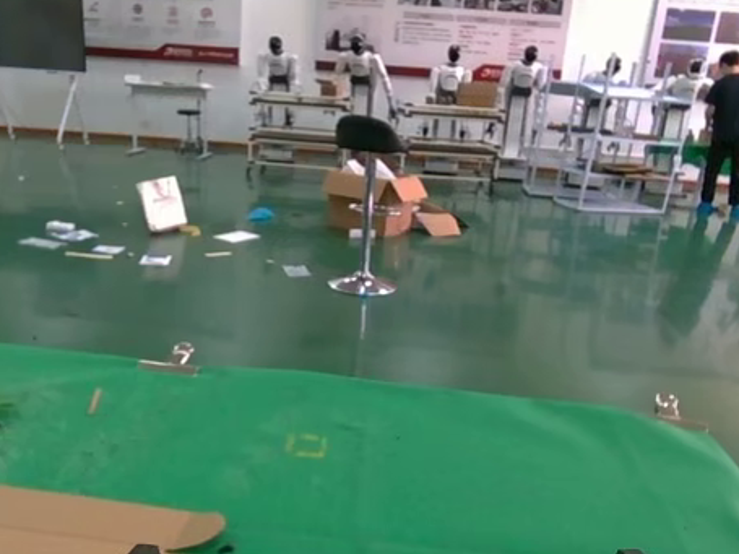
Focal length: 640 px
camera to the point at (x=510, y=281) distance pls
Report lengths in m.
3.38 m
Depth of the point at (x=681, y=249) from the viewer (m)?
4.10 m
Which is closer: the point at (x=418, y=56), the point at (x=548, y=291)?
The point at (x=548, y=291)
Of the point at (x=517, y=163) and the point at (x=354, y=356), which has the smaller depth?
The point at (x=354, y=356)
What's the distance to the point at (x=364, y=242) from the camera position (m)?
3.15 m
